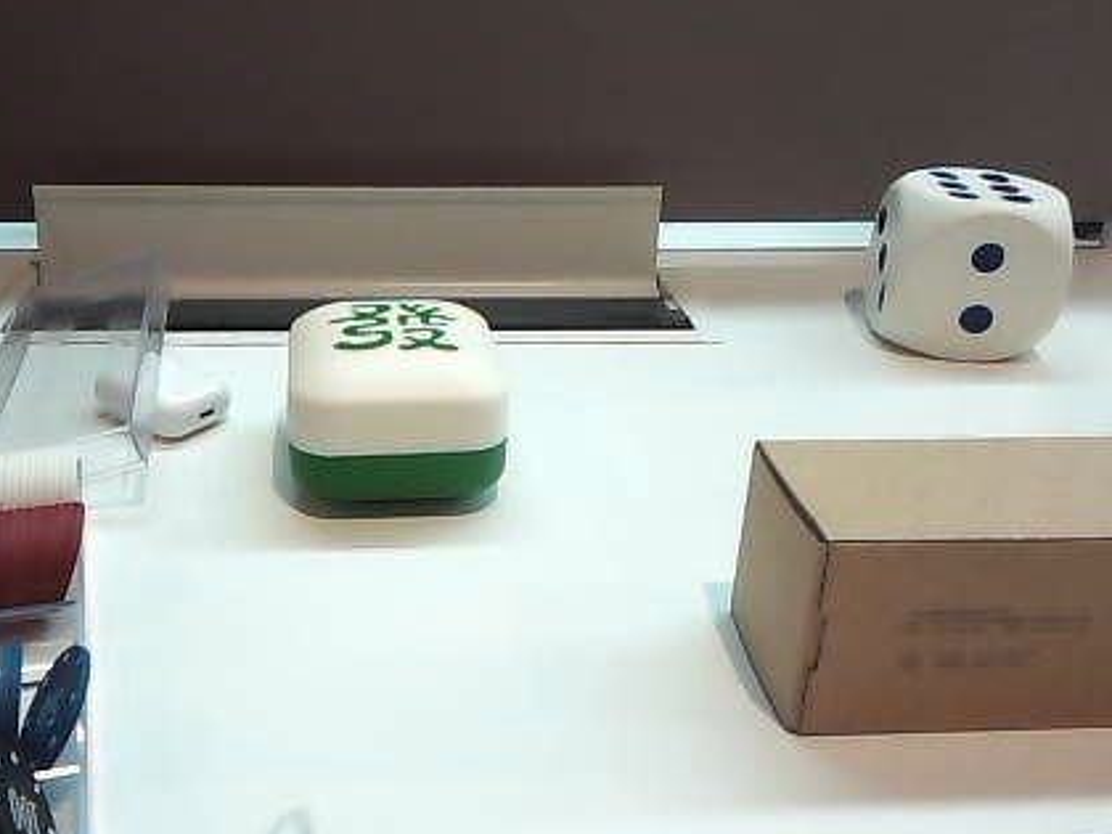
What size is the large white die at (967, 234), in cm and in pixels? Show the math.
Real span ≈ 10.2 cm
Opposite edges: (967, 168), (967, 358)
Span in the image = 358 - 168 = 190 px
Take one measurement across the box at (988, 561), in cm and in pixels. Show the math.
Real span ≈ 8.9 cm
Opposite edges: (986, 442), (991, 727)
Span in the image = sqrt((991 - 986)^2 + (727 - 442)^2) = 285 px
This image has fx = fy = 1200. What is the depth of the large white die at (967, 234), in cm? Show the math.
Depth = focal length * real span / span in the image = 1200 * 10.2 / 190 = 64.4 cm
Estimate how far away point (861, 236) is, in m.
0.781
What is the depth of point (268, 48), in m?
0.707
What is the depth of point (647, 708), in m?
0.372
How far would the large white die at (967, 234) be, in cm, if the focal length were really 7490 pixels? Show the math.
Depth = focal length * real span / span in the image = 7490 * 10.2 / 190 = 402.1 cm
